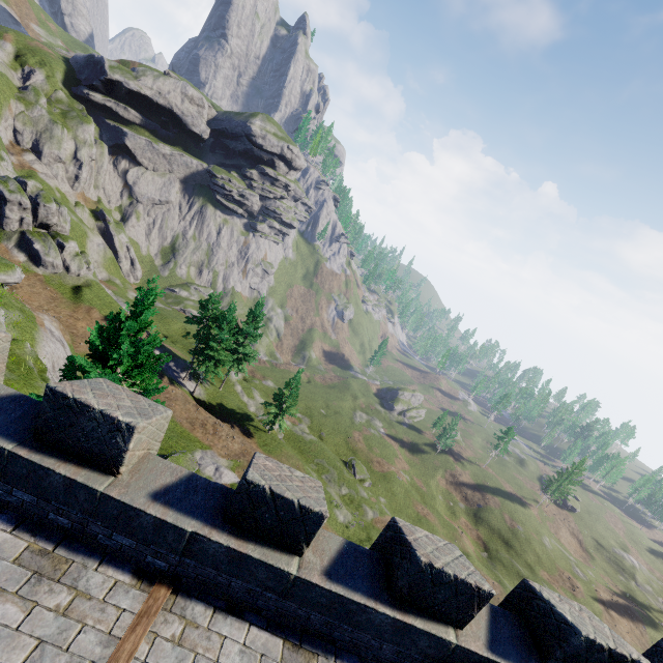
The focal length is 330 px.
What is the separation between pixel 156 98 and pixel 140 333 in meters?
76.7

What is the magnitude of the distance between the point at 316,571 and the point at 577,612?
4829 millimetres

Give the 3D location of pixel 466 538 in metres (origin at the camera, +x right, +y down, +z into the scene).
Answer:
(22.84, 34.91, 56.00)

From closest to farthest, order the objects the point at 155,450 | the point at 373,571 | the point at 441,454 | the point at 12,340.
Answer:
the point at 373,571 < the point at 155,450 < the point at 12,340 < the point at 441,454

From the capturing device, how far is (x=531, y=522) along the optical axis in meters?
66.9

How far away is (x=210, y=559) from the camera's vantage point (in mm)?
4797

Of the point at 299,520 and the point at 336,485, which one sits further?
the point at 336,485

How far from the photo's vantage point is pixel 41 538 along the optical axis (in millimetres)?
4684

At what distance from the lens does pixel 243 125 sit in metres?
74.9

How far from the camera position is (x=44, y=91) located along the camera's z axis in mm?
59062

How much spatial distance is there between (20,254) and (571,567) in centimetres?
9715

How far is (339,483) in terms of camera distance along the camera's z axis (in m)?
45.9

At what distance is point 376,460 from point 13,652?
2403 inches

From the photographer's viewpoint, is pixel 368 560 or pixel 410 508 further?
pixel 410 508

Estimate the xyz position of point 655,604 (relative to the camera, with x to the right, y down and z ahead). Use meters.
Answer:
(61.58, 51.93, 63.06)

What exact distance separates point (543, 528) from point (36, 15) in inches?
6451

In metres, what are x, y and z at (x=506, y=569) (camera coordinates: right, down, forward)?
(27.92, 38.03, 53.03)

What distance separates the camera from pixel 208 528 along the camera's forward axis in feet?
15.7

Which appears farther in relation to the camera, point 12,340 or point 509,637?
point 12,340

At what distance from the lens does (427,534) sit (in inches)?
239

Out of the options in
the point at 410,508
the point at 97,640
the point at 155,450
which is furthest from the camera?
the point at 410,508

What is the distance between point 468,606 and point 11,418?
743cm

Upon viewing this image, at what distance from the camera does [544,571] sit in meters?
56.0
